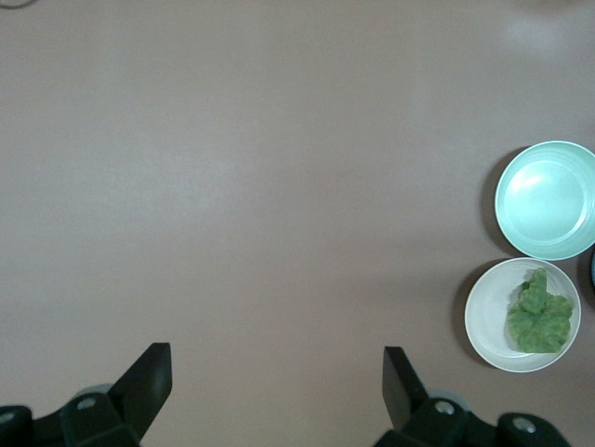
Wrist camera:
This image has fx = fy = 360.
(1) Give the depth of the point at x=363, y=146 relative to the camera.
Solution: 24 inches
(2) Measure the straight-line distance from the point at x=309, y=132 to the point at x=302, y=349.
Solution: 15 inches
(3) Let me know the depth of the point at x=247, y=413.
Solution: 25 inches
(4) Please compute the straight-line distance between the point at x=247, y=413 and the point at x=254, y=33.
Solution: 26 inches
(5) distance from camera to the point at x=254, y=33?
Solution: 23 inches
(6) Who's closer to the camera, the point at x=406, y=426 or the point at x=277, y=357?
Solution: the point at x=406, y=426
(7) How far is the point at x=302, y=349 from where the picture was taken?
Solution: 25 inches
(8) Find the distance between the point at x=309, y=132 and the camera.
Solution: 24 inches
